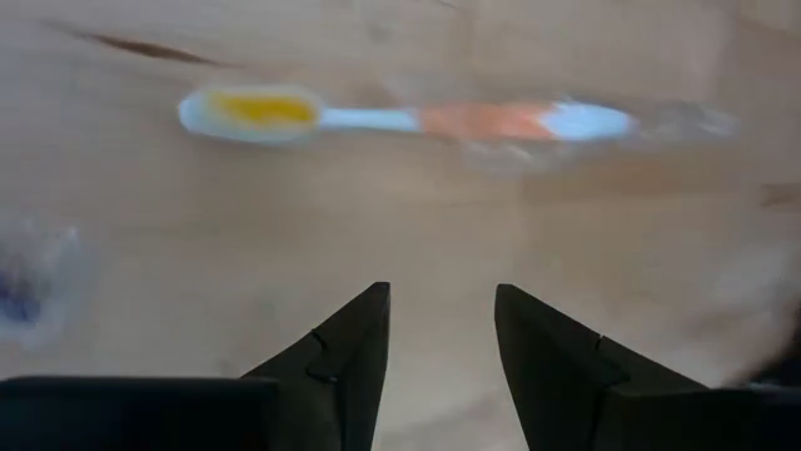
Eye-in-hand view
The in-plane displacement between the gripper axis and the orange-and-white toothbrush at 401,119 amounts to 11 millimetres to the left and 44 millimetres up.
The depth at the orange-and-white toothbrush at 401,119 is 135 millimetres.
